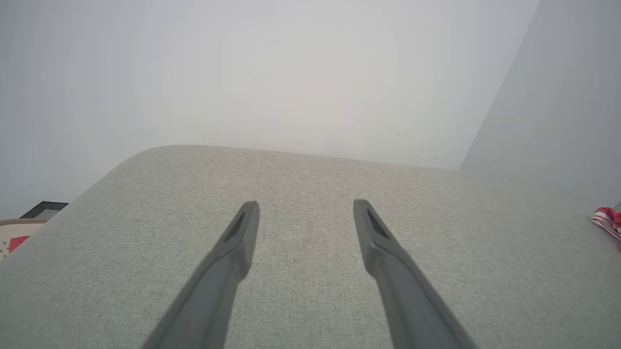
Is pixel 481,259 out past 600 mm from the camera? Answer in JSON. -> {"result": false}
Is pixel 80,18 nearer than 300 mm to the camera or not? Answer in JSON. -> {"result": false}
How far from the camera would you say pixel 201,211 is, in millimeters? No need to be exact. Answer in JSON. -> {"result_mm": 315}
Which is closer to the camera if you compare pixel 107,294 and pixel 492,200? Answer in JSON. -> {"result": "pixel 107,294"}
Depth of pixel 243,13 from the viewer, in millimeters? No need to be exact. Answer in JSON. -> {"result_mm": 553}
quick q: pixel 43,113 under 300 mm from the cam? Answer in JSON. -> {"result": false}
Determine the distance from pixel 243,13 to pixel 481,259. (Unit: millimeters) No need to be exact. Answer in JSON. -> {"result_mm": 658}
